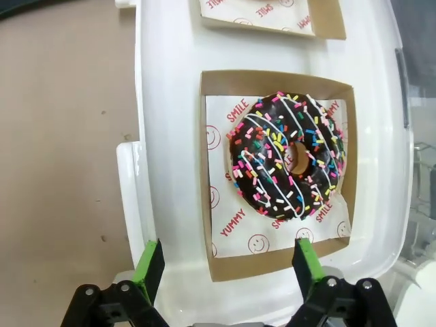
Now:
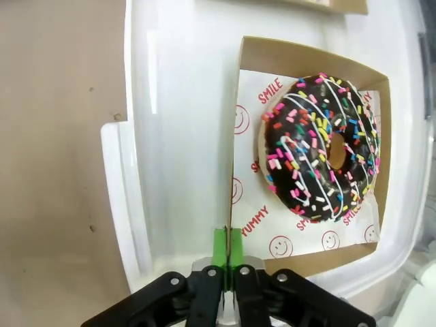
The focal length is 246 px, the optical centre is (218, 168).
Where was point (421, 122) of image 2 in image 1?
[401, 131]
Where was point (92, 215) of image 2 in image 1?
[105, 226]
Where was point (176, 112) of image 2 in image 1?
[180, 132]
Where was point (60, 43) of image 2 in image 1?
[74, 70]
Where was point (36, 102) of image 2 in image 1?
[52, 123]
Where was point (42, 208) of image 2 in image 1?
[57, 220]
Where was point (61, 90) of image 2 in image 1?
[76, 113]
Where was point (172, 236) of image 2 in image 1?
[178, 243]
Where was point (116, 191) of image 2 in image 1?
[130, 202]
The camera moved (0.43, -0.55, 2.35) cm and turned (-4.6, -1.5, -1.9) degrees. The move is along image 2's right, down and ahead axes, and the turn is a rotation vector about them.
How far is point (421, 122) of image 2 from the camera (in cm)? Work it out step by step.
In image 1: (401, 131)
Lens distortion: too large to triangulate
Estimated depth ≈ 19.4 cm
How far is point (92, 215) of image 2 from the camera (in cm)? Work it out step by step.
In image 1: (105, 226)
Lens distortion: too large to triangulate
Estimated depth ≈ 15.7 cm
